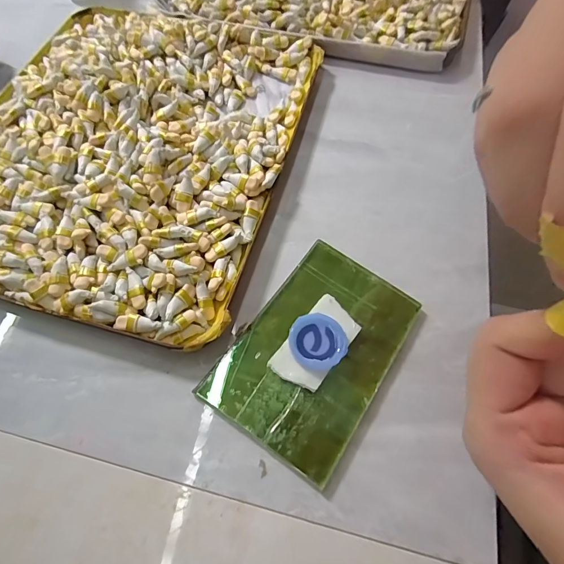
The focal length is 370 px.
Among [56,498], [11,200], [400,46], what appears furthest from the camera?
[400,46]

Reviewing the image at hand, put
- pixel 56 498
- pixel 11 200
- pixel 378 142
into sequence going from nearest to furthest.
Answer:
pixel 56 498 → pixel 11 200 → pixel 378 142

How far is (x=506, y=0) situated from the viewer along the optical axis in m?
1.469

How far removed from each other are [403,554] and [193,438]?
0.096 metres

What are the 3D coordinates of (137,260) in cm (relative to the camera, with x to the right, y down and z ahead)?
(-7.3, -1.0, 17.8)

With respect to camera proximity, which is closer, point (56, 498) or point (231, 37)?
point (56, 498)

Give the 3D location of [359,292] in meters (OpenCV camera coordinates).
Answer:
(0.039, 0.006, 0.194)

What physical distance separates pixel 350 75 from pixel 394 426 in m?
0.245

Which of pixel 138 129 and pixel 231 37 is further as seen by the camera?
pixel 231 37

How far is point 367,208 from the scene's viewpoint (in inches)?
8.95

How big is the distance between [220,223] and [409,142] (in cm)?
14.4

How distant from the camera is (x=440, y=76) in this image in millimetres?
284

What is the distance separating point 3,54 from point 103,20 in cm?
8.3

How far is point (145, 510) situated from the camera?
0.144 m

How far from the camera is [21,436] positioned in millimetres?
153

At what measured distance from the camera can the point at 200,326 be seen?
0.179 metres

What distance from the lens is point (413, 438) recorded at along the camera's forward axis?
0.165 metres

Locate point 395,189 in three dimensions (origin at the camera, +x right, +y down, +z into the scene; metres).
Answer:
(0.068, -0.056, 0.236)

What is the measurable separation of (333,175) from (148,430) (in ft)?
0.592

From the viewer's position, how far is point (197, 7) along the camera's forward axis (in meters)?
0.292

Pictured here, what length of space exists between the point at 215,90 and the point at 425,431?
0.792ft

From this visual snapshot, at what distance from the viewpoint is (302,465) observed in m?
0.154

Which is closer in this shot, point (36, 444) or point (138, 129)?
point (36, 444)
